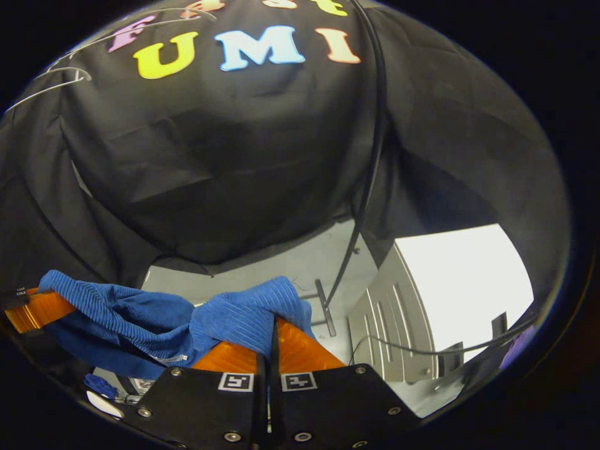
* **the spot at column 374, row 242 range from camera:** 1.208 m
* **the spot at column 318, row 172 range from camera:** 0.947 m
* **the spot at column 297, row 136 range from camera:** 0.783 m
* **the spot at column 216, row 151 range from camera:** 0.699 m
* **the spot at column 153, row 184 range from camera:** 0.675 m
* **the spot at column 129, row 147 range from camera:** 0.540 m
